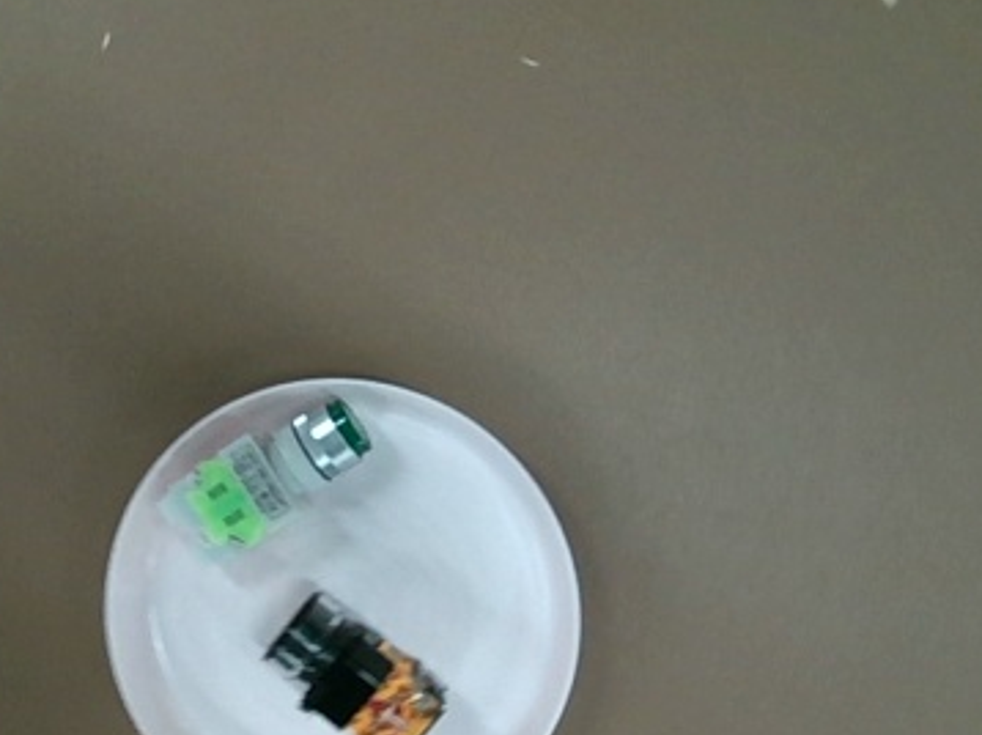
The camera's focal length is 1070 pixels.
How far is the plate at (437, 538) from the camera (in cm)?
41.9
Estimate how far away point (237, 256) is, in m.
0.42
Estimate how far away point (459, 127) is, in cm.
40.3
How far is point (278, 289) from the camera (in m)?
0.42
